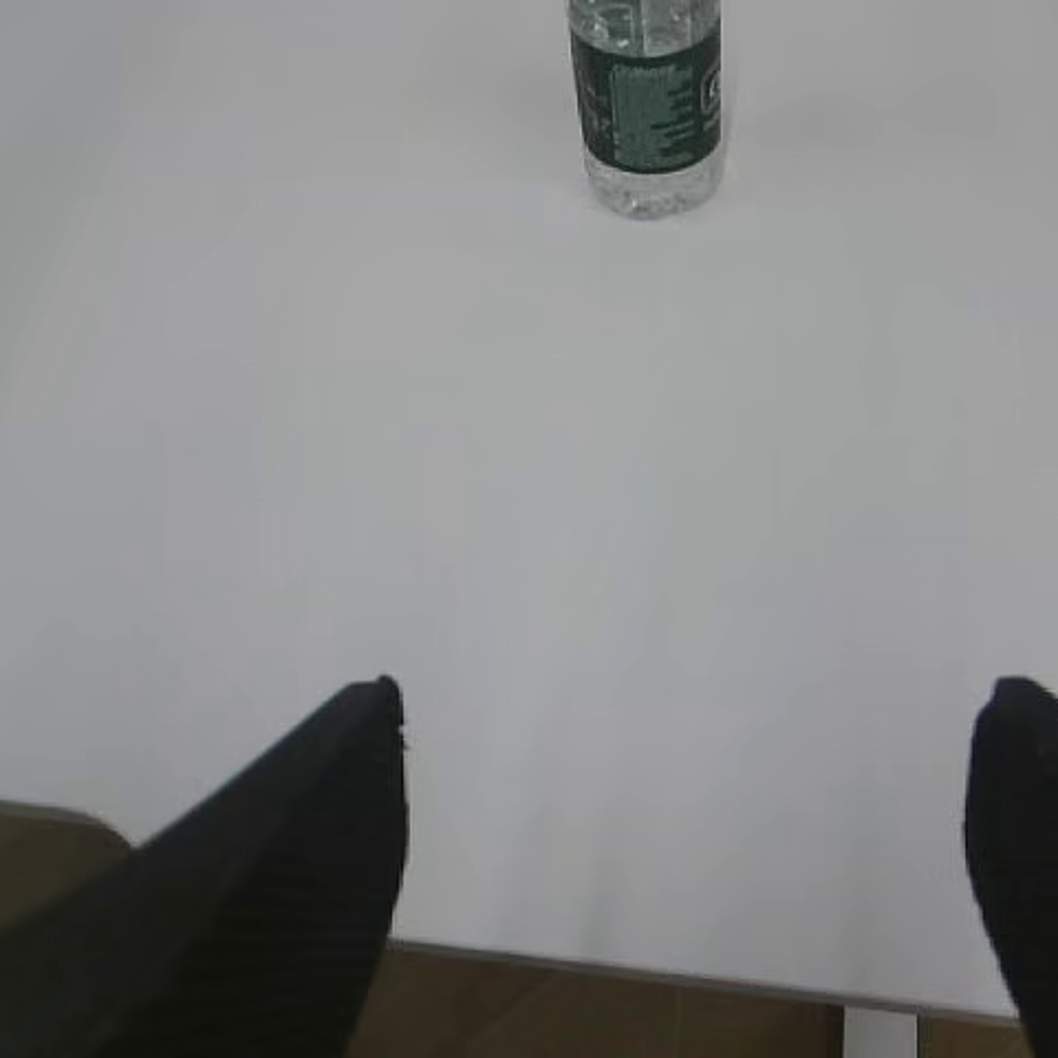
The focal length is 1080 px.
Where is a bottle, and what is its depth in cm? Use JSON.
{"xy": [644, 54], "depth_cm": 39.7}
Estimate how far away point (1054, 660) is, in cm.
37.0
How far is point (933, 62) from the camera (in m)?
0.53
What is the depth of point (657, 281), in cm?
45.6
